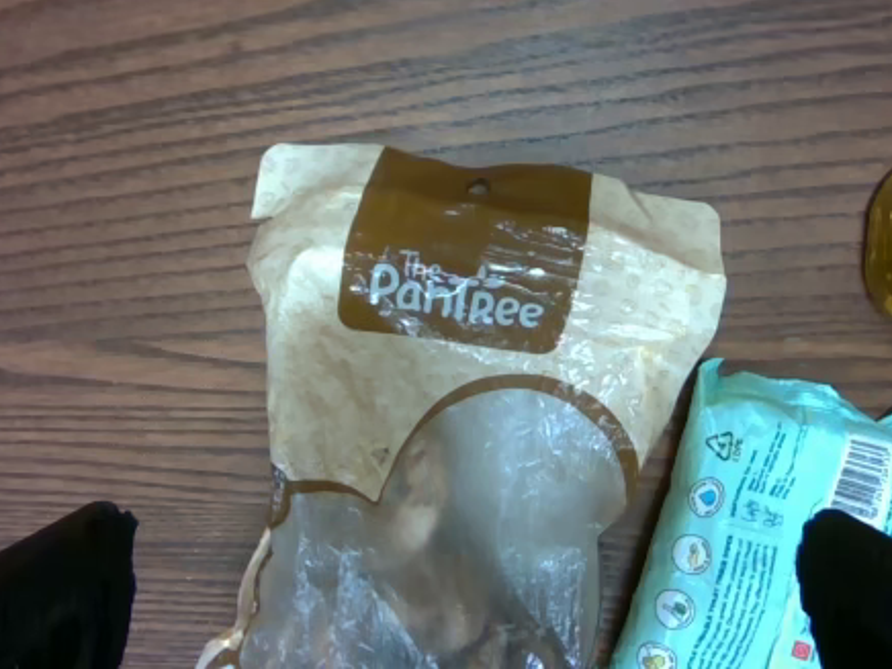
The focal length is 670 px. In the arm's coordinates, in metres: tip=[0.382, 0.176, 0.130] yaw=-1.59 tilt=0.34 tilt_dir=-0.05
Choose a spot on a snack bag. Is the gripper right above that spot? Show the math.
Snack bag: pixel (489, 340)
Where the gripper would land: (480, 378)
Error right in the image ≈ 0.003 m
Error up in the image ≈ 0.012 m
Image right, in the arm's axes = (cos(yaw), sin(yaw)) = (cos(-1.59), sin(-1.59)) = (-0.019, -1.000)
Image up, in the arm's axes = (-sin(yaw), cos(yaw)) = (1.000, -0.019)
Move = error right × image right + error up × image up = 0.003 × (-0.019, -1.000) + 0.012 × (1.000, -0.019) = (0.012, -0.003) m
Goal = tip + move = (0.382, 0.176) + (0.012, -0.003) = (0.394, 0.173) m
Distance to move = √(0.012² + (-0.003)²) = 0.012 m
Lined up (within 0.02 m)? 0.012 < 0.02, so yes
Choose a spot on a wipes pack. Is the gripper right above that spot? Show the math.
Wipes pack: pixel (766, 508)
Where the gripper would land: (480, 378)
Error right in the image ≈ 0.092 m
Error up in the image ≈ -0.042 m
Image right, in the arm's axes = (cos(yaw), sin(yaw)) = (cos(-1.59), sin(-1.59)) = (-0.019, -1.000)
Image up, in the arm's axes = (-sin(yaw), cos(yaw)) = (1.000, -0.019)
Move = error right × image right + error up × image up = 0.092 × (-0.019, -1.000) + (-0.042) × (1.000, -0.019) = (-0.044, -0.091) m
Goal = tip + move = (0.382, 0.176) + (-0.044, -0.091) = (0.338, 0.085) m
Distance to move = √((-0.044)² + (-0.091)²) = 0.101 m
Lined up (within 0.02 m)? 0.101 ≥ 0.02, so no
